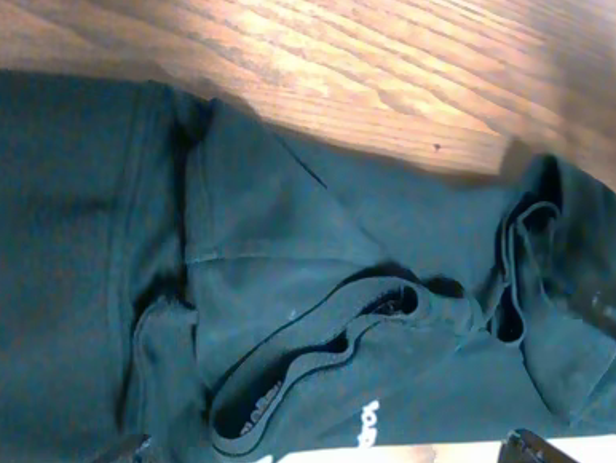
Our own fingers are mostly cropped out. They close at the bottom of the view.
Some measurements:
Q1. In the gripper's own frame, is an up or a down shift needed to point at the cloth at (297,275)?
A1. down

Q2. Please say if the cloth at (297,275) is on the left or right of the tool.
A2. left

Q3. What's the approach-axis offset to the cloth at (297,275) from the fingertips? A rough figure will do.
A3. 16 centimetres

